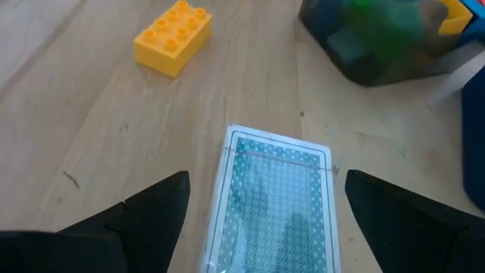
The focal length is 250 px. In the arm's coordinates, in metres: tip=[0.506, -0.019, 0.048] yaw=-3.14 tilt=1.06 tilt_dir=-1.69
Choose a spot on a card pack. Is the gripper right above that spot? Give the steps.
Card pack: at (276, 201)
Spot straight below the gripper: (248, 211)
Error right in the picture ≈ 0.016 m
Error up in the picture ≈ 0.007 m
Picture right, in the arm's axes = (cos(yaw), sin(yaw)) = (cos(-3.14), sin(-3.14)) = (-1.000, -0.002)
Picture up, in the arm's axes = (-sin(yaw), cos(yaw)) = (0.002, -1.000)
Move = error right · picture right + error up · picture up = 0.016 · (-1.000, -0.002) + 0.007 · (0.002, -1.000) = (-0.016, -0.007) m
Goal = tip + move = (0.506, -0.019) + (-0.016, -0.007) = (0.490, -0.026) m
Distance to move = √((-0.016)² + (-0.007)²) = 0.017 m
Lined up (within 0.02 m)? 0.017 < 0.02, so yes
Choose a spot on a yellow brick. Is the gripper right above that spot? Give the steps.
Yellow brick: at (173, 37)
Spot straight below the gripper: (248, 211)
Error right in the picture ≈ -0.062 m
Error up in the picture ≈ 0.113 m
Picture right, in the arm's axes = (cos(yaw), sin(yaw)) = (cos(-3.14), sin(-3.14)) = (-1.000, -0.002)
Picture up, in the arm's axes = (-sin(yaw), cos(yaw)) = (0.002, -1.000)
Move = error right · picture right + error up · picture up = -0.062 · (-1.000, -0.002) + 0.113 · (0.002, -1.000) = (0.062, -0.113) m
Goal = tip + move = (0.506, -0.019) + (0.062, -0.113) = (0.568, -0.132) m
Distance to move = √(0.062² + (-0.113)²) = 0.129 m
Lined up (within 0.02 m)? 0.129 ≥ 0.02, so no
